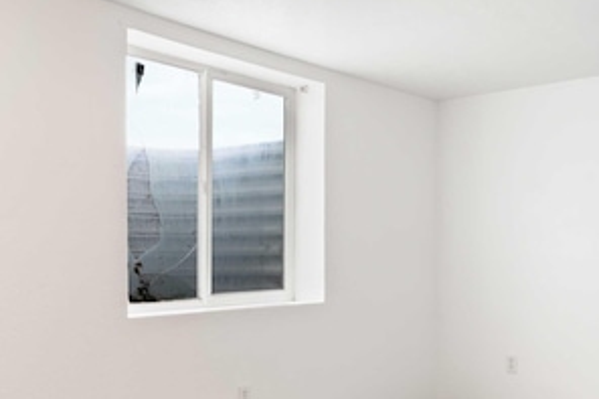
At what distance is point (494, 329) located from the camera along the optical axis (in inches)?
190

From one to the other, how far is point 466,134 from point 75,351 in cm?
316

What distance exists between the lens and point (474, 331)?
16.2 feet

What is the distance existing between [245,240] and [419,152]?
1.58 meters

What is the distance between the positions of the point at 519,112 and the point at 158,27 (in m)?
2.54

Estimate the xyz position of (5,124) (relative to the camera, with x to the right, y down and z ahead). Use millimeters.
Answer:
(-1150, -286, 2963)

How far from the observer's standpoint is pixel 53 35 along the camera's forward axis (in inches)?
124

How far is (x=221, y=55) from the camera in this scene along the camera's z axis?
3836 millimetres

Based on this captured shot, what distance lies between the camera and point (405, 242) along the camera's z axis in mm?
4943

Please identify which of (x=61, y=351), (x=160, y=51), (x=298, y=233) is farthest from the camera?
(x=298, y=233)

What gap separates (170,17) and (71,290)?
53.6 inches

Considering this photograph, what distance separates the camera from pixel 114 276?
3.25 meters

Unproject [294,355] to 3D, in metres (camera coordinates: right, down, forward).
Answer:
(-0.02, 0.91, 4.07)

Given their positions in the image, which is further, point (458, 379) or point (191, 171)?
point (458, 379)

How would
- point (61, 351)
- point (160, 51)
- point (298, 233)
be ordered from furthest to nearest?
point (298, 233), point (160, 51), point (61, 351)

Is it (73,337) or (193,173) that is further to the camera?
(193,173)

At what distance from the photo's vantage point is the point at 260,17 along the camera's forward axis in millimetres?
3443

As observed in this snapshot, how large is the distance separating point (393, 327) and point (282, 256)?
3.17 feet

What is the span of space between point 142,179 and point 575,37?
2.34m

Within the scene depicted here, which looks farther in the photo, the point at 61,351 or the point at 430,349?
the point at 430,349

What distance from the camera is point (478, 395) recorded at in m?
4.87

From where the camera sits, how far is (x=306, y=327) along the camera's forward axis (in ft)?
13.7

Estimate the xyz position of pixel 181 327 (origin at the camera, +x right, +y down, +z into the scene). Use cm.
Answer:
(-57, 63, 349)
